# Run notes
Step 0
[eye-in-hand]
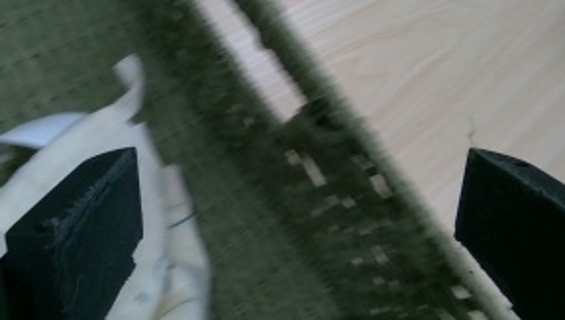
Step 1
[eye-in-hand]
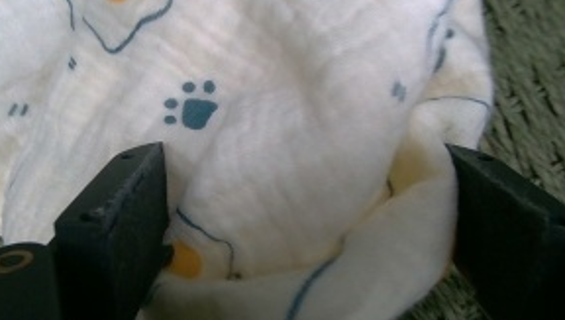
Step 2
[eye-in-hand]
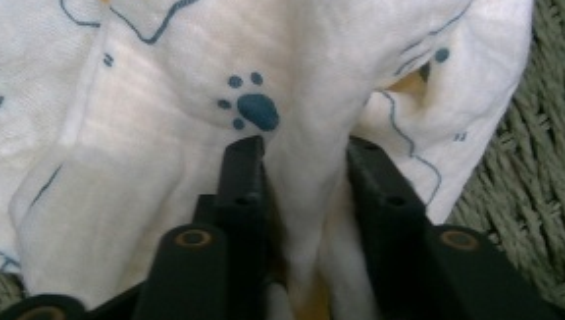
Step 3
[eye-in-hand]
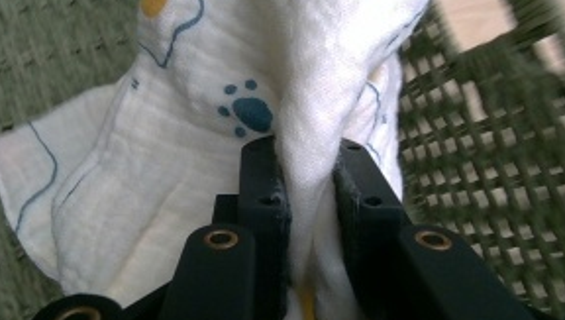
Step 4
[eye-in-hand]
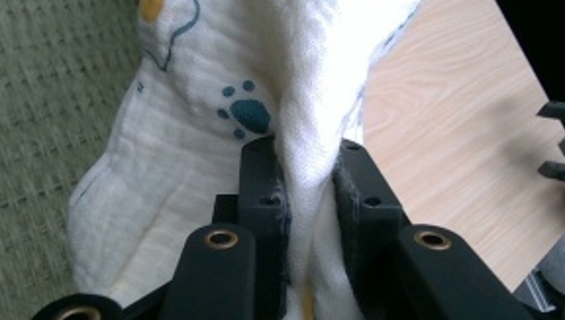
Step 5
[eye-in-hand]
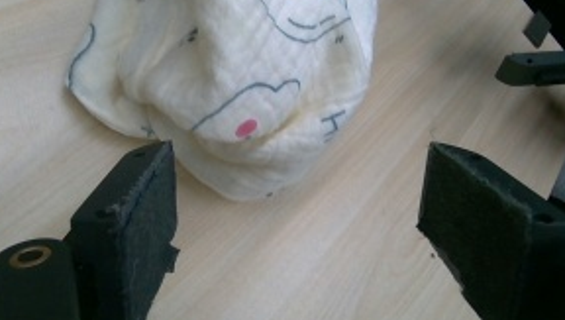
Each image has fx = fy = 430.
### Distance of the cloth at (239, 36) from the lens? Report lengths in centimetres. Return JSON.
{"result_cm": 12.7}

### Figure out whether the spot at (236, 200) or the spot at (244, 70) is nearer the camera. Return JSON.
{"result": "spot at (244, 70)"}

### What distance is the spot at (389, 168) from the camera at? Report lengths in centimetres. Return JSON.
{"result_cm": 26.3}

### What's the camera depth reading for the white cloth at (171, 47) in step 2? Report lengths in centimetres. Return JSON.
{"result_cm": 9.0}

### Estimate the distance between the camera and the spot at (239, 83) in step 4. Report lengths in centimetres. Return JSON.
{"result_cm": 12.5}

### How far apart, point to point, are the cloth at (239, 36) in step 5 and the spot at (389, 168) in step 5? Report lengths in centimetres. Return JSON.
{"result_cm": 16.2}

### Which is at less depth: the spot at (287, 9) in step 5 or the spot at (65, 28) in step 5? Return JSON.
{"result": "spot at (287, 9) in step 5"}

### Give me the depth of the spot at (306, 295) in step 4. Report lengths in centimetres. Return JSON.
{"result_cm": 9.0}

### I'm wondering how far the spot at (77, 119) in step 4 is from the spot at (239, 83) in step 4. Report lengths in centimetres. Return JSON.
{"result_cm": 21.0}

